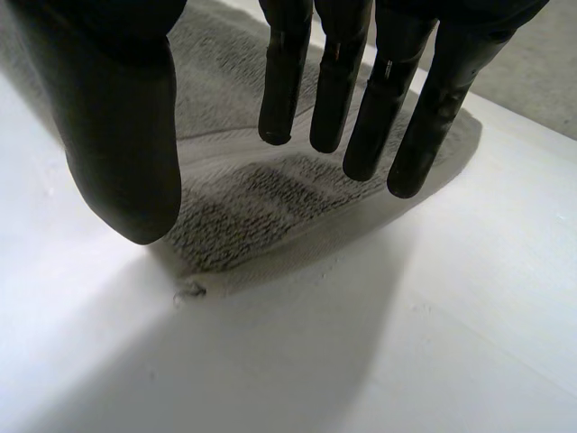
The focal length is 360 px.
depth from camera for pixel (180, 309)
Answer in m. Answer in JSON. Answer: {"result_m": 0.125}
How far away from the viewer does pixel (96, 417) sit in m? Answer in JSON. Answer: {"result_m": 0.096}
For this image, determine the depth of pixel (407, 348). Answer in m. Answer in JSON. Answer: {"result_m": 0.139}
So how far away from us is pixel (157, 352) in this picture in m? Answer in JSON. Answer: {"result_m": 0.113}
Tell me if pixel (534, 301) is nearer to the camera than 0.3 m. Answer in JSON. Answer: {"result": true}
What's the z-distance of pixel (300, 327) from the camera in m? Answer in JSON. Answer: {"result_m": 0.134}
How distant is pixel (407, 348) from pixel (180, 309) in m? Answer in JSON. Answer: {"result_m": 0.088}
